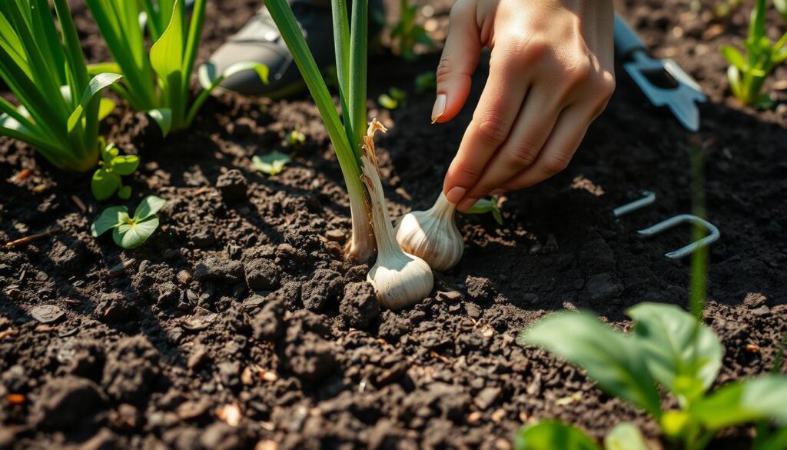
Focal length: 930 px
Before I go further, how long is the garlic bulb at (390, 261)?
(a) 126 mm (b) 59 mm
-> a
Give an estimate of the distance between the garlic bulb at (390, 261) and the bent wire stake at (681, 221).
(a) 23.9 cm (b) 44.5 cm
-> a
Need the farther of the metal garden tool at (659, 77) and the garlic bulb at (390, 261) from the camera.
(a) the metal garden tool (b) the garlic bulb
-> a
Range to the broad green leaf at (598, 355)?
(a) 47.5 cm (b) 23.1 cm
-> a
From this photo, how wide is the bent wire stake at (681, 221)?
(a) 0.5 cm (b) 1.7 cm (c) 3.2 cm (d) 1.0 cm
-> c
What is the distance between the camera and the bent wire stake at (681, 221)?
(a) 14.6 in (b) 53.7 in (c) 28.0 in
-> c
